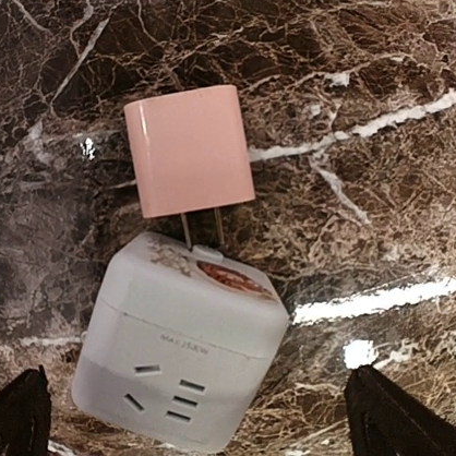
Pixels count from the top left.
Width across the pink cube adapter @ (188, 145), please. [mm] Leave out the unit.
40
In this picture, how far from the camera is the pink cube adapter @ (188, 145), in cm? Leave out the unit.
12.8
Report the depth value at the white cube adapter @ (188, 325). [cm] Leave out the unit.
10.0
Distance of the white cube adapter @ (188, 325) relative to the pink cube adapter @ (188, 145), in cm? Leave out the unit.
6.0
